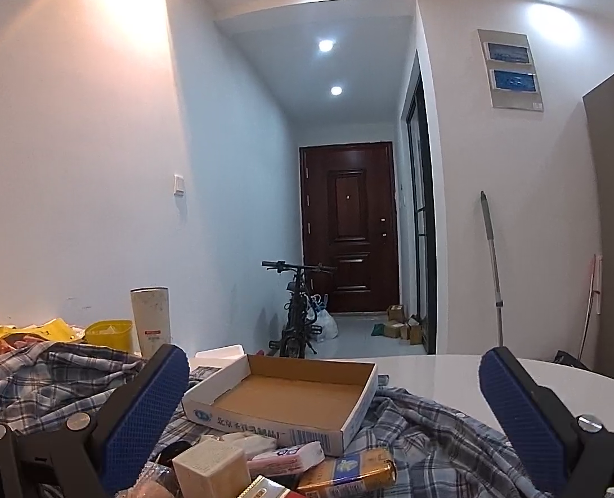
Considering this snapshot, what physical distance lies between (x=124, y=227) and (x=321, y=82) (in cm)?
251.8

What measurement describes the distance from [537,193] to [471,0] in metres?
1.224

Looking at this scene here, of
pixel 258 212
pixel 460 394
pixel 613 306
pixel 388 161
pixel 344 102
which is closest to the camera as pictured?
pixel 460 394

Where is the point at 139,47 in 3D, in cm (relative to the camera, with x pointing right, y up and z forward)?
(-71.8, 83.7, 114.6)

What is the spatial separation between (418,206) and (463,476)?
3013 mm

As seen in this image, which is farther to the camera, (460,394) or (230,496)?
(460,394)

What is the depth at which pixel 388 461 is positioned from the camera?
10.18 inches

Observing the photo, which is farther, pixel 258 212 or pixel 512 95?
pixel 258 212

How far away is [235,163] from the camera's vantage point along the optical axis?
230.6cm

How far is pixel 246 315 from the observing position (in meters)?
2.404

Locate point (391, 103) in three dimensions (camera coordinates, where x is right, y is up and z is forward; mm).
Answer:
(918, 1614, 3497)

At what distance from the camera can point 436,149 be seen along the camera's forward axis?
1634 mm

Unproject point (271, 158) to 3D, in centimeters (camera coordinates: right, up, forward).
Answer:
(-34.0, 84.8, 317.8)

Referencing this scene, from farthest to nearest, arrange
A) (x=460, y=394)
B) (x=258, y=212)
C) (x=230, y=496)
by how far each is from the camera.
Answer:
(x=258, y=212) → (x=460, y=394) → (x=230, y=496)

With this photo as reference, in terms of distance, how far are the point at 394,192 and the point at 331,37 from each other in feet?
7.836

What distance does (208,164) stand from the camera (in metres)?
1.892

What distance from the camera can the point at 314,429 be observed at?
350 millimetres

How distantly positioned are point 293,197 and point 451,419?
382.4 cm

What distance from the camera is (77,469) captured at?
0.161 ft

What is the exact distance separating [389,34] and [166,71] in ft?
5.220

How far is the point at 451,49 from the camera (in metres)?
1.534

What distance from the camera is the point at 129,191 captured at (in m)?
1.198
